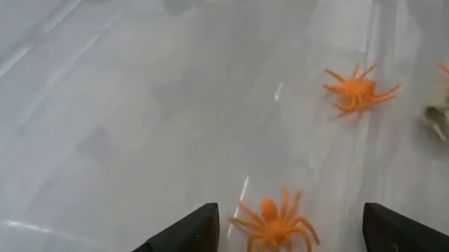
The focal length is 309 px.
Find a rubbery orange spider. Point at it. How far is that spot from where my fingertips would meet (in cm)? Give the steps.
Where the fingertips would meet: pixel (292, 217), depth: about 11.0 cm
Rubbery orange spider: pixel (273, 226), depth: about 10.9 cm
Forward = object depth - fingertip depth = 10.9 - 11.0 = -0.1 cm
Right of the fingertips: about -0.7 cm
Down from the fingertips: about 0.3 cm
Distance = sqrt(forward^2 + right^2 + down^2) = sqrt((-0.1)^2 + (-0.7)^2 + 0.3^2) = 0.8 cm
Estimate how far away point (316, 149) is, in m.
0.127
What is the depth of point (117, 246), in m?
0.108
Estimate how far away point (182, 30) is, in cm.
17.4
